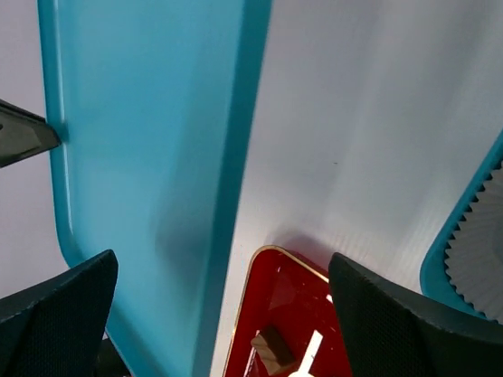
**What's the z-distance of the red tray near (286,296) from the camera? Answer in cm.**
28.4 cm

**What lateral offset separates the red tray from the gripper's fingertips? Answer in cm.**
4.9 cm right

